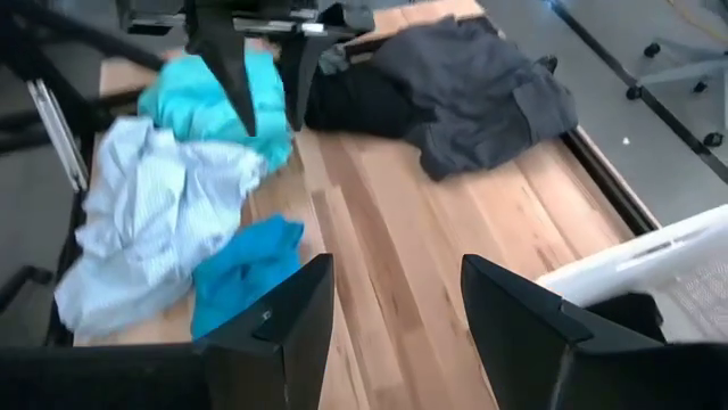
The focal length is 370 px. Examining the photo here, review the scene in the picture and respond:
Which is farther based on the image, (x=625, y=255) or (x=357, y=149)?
(x=357, y=149)

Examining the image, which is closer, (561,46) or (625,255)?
(625,255)

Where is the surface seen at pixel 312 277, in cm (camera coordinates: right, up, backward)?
(-1.3, -1.6, -8.4)

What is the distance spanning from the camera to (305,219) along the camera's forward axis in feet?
1.721

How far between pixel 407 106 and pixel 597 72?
2067 millimetres

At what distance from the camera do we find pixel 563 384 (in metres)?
0.061

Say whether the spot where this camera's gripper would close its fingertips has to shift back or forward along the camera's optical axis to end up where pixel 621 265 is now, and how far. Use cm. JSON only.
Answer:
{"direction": "forward", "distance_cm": 16.8}

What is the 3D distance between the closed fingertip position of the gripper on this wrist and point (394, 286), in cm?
37.2

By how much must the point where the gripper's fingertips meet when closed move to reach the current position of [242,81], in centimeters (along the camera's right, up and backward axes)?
(-10.2, 10.9, -15.8)

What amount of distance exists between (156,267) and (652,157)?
2.139 metres

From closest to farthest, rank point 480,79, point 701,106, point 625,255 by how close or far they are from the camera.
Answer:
point 625,255
point 480,79
point 701,106

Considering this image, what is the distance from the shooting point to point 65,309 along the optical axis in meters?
0.431

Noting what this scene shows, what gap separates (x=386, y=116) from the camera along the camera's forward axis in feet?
1.879

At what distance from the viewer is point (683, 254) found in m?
0.333

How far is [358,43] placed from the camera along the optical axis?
0.692 meters

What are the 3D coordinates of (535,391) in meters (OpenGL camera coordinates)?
(0.031, -0.035, -0.069)

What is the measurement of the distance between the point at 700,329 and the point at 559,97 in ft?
1.115

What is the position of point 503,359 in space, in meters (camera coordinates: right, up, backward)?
(0.030, -0.034, -0.081)

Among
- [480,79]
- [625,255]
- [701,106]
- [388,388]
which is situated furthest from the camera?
[701,106]

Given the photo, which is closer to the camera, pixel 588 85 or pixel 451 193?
pixel 451 193

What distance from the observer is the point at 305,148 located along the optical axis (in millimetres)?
592

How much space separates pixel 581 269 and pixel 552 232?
278mm

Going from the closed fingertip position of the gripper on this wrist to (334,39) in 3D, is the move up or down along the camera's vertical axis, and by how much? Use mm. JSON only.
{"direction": "up", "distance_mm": 150}

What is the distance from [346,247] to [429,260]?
112 millimetres

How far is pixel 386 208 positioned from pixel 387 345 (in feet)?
0.614

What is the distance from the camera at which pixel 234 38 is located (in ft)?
0.830

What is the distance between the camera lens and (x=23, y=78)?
49.8 centimetres
